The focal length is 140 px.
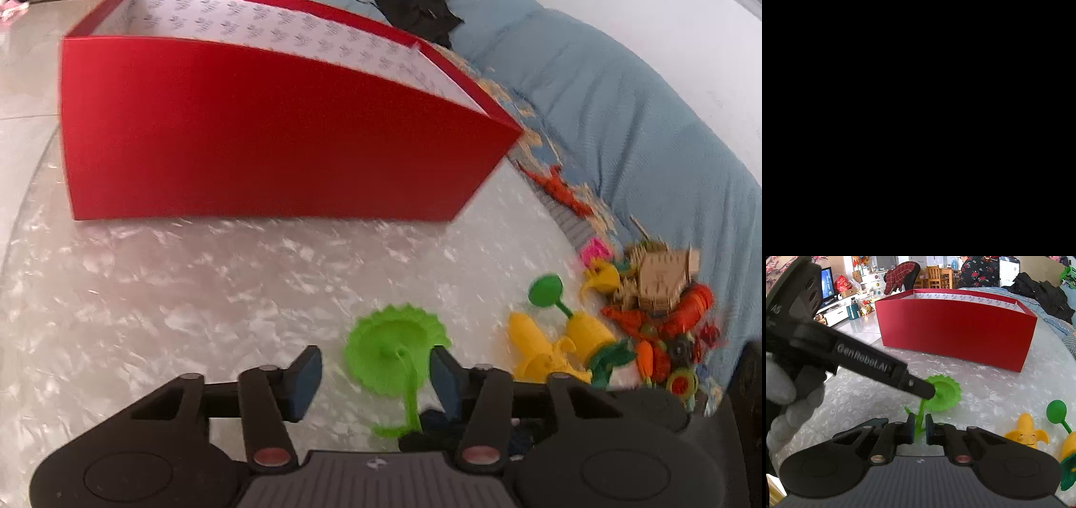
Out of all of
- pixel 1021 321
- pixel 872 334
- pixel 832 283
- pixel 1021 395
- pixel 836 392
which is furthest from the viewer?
pixel 832 283

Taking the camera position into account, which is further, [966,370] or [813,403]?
[966,370]

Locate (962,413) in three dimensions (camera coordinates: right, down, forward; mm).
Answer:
(53, 41, 181)

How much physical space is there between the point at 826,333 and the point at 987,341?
22.5 centimetres

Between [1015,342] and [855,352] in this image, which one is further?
[1015,342]

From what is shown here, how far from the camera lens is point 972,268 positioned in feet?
4.155

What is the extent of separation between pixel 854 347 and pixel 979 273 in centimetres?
191.1

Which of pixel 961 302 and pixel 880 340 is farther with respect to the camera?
pixel 880 340

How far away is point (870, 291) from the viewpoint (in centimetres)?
231.5

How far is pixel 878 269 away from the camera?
2259mm

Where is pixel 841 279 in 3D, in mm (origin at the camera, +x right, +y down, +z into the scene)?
(-1454, -1873, 1810)

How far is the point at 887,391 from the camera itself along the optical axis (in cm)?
22.1

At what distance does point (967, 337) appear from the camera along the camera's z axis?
0.228m

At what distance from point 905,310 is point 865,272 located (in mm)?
3040

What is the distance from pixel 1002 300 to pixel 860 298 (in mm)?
2664

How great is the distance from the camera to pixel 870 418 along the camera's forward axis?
18.5cm

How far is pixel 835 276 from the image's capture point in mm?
1751

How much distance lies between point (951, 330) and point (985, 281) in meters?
1.738

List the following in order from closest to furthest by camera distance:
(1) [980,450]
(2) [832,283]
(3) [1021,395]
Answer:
(1) [980,450] < (3) [1021,395] < (2) [832,283]

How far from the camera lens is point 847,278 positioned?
2.041m

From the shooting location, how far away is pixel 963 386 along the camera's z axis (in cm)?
21.6

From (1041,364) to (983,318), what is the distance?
192 millimetres

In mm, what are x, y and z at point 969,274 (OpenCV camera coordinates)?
(578, -1329, 1334)
